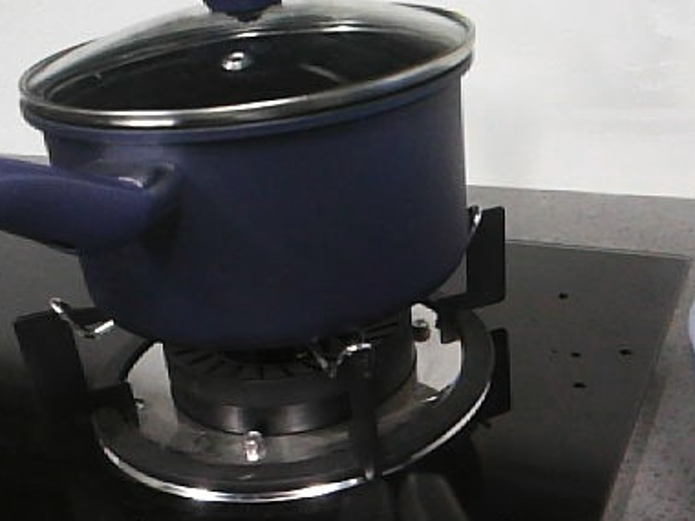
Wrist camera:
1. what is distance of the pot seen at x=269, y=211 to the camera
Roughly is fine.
29 centimeters
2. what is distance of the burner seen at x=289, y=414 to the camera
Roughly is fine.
35 centimeters
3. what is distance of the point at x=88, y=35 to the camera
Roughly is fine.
74 centimeters
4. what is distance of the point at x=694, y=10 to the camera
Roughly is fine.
54 centimeters
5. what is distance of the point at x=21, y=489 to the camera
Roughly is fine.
36 centimeters
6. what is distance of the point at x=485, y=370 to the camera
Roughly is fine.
38 centimeters
